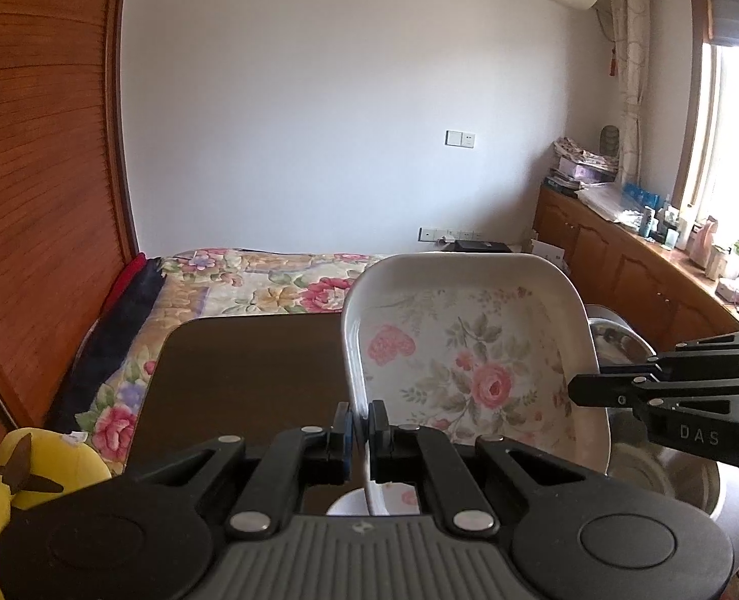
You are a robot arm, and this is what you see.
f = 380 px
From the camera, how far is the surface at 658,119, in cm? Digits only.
142.1
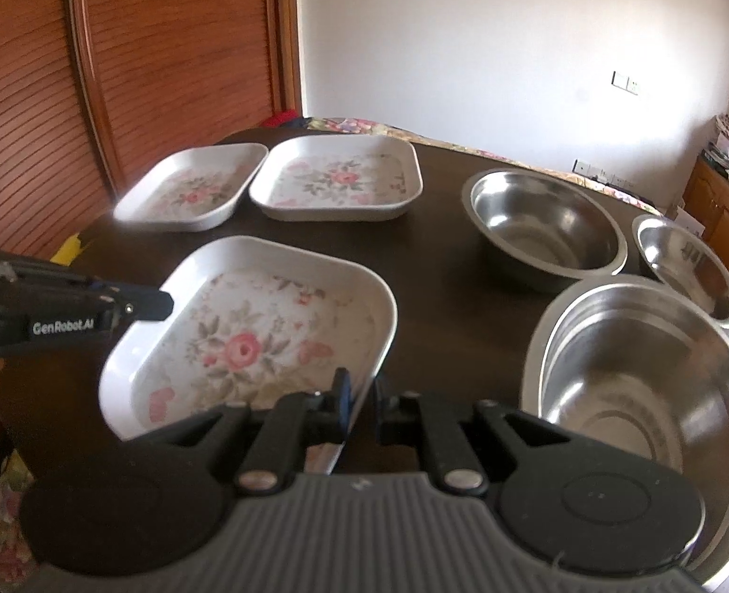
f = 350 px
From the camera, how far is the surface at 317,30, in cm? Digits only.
168.8
